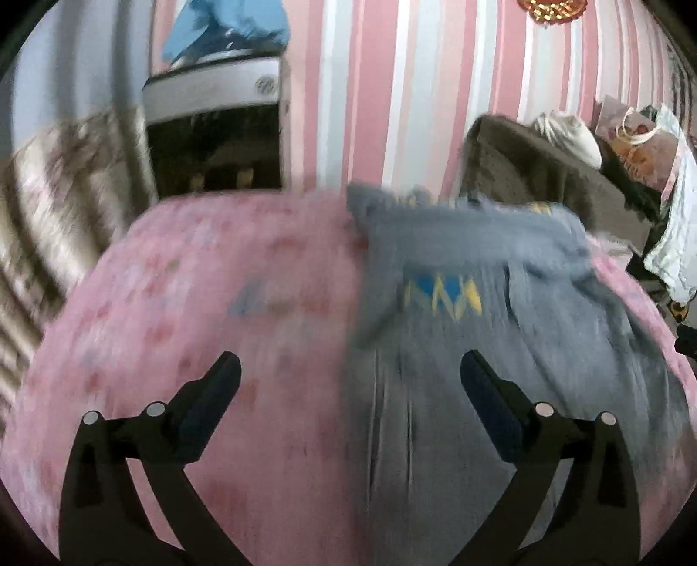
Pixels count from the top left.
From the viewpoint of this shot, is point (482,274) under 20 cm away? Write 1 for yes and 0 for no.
0
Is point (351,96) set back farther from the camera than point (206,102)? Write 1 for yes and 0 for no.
1
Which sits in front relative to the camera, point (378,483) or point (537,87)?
Point (378,483).
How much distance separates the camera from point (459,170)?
92.9 cm.
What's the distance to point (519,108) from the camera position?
74.7 cm.
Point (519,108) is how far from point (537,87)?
15.6 cm.
